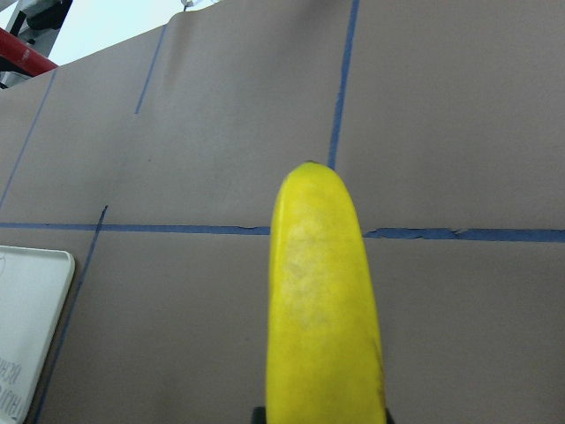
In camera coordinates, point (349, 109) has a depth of 45.7 cm.
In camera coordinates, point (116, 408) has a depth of 48.9 cm.
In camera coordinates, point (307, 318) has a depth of 12.4 cm.
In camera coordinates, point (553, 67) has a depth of 35.2 cm.
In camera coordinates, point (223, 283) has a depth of 46.5 cm.
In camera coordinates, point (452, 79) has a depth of 40.0 cm.
